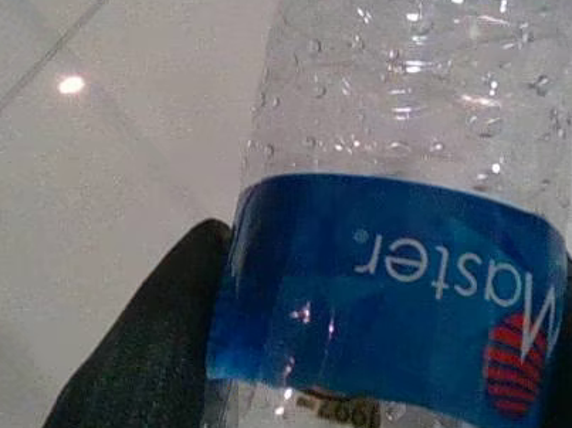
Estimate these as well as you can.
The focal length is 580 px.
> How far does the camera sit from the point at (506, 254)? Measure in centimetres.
6.9 centimetres
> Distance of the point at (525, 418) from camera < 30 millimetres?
nope
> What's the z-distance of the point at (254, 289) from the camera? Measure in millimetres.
74 millimetres
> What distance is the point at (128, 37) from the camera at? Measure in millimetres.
673 millimetres
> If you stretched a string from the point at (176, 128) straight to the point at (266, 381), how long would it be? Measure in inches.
23.8 inches
